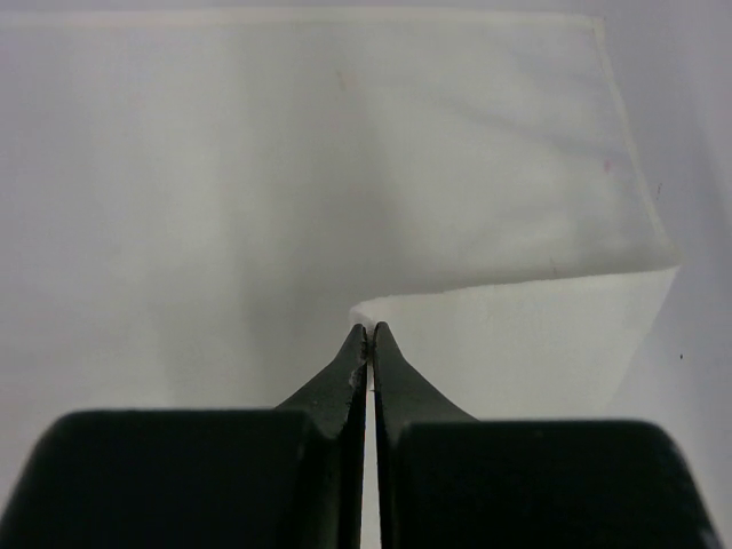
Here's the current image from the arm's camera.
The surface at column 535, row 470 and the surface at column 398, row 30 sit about 11.5in from each other.
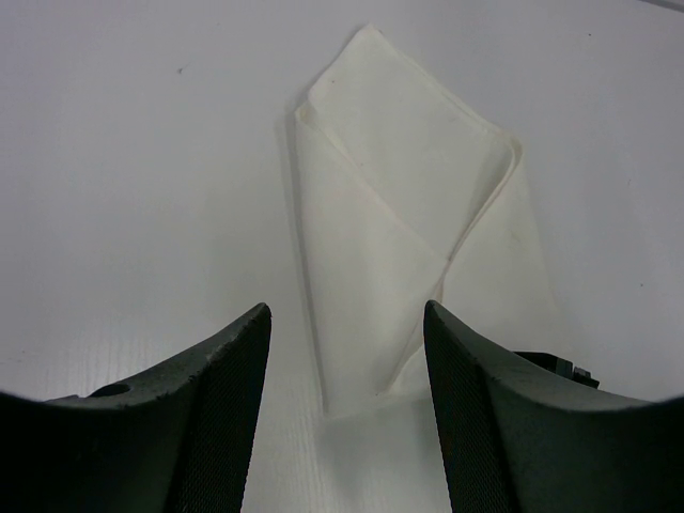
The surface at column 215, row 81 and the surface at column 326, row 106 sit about 3.7in from each other.
